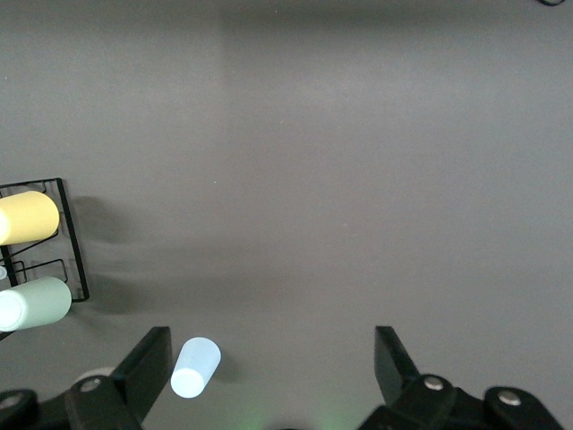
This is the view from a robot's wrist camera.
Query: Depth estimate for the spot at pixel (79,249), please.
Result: 618 mm
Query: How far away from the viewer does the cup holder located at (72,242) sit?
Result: 613 mm
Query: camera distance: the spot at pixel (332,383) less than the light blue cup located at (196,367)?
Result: no
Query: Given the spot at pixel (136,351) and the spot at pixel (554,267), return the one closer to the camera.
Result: the spot at pixel (136,351)
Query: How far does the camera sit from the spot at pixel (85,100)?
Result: 560 mm
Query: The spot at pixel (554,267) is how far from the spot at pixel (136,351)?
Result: 711 mm
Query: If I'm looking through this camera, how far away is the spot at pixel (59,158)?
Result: 582 mm
